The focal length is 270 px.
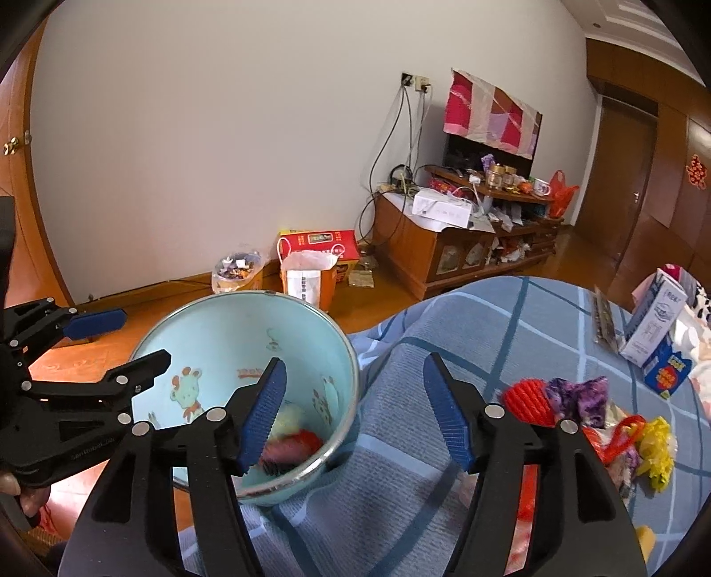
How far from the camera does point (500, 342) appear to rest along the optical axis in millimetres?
249

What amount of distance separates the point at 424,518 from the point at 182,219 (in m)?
1.327

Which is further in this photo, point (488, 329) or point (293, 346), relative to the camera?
point (293, 346)

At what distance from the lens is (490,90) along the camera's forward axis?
1.070 m

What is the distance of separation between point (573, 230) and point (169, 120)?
176.54 inches

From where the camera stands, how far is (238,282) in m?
1.046

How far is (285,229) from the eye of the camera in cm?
132.3

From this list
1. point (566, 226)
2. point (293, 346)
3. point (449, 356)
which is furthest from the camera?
point (566, 226)

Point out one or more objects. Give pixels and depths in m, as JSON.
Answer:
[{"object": "checked blanket", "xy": [467, 320], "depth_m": 0.273}]

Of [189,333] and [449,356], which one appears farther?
[189,333]

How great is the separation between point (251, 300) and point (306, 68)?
1166mm

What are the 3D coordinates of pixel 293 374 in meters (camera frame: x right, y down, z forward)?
(-0.077, 0.111, 0.352)

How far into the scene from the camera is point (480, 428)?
0.232ft

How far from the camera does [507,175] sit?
1227 millimetres

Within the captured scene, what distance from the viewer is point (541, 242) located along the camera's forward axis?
1.652 metres

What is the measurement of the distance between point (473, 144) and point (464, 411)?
1615 millimetres

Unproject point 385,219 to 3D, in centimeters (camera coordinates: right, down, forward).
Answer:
(17.5, -37.4, 139.1)

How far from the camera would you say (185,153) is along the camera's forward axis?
2.960 feet
